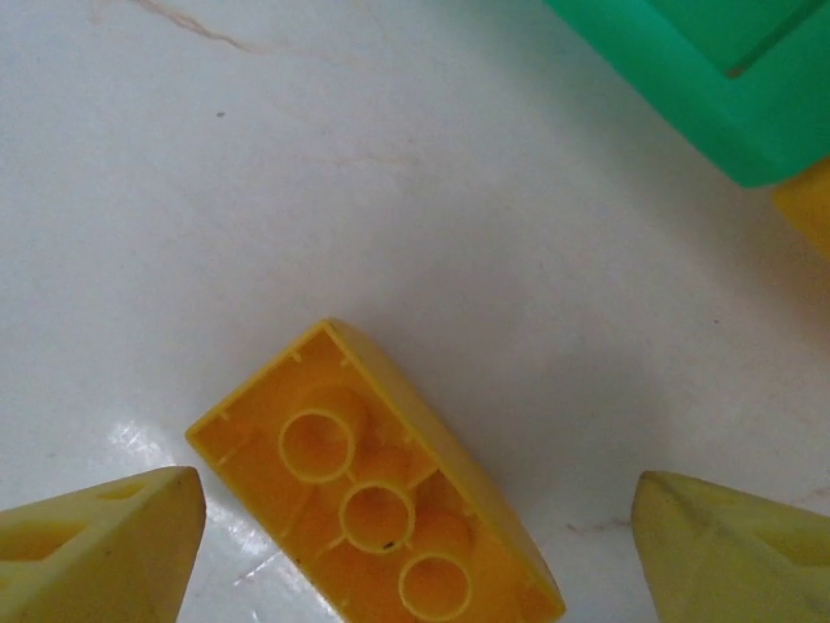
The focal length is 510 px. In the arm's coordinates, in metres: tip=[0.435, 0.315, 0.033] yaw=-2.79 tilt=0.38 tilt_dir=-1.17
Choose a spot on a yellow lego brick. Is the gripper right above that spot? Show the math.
Yellow lego brick: pixel (332, 451)
Spot straight below the gripper: (419, 493)
Error right in the picture ≈ -0.015 m
Error up in the picture ≈ 0.009 m
Picture right, in the arm's axes = (cos(yaw), sin(yaw)) = (cos(-2.79), sin(-2.79)) = (-0.939, -0.344)
Picture up, in the arm's axes = (-sin(yaw), cos(yaw)) = (0.344, -0.939)
Move = error right * picture right + error up * picture up = -0.015 * (-0.939, -0.344) + 0.009 * (0.344, -0.939) = (0.017, -0.003) m
Goal = tip + move = (0.435, 0.315) + (0.017, -0.003) = (0.452, 0.312) m
Length of the move = sqrt(0.017^2 + (-0.003)^2) = 0.017 m
Lined up (within 0.02 m)? 0.017 < 0.02, so yes
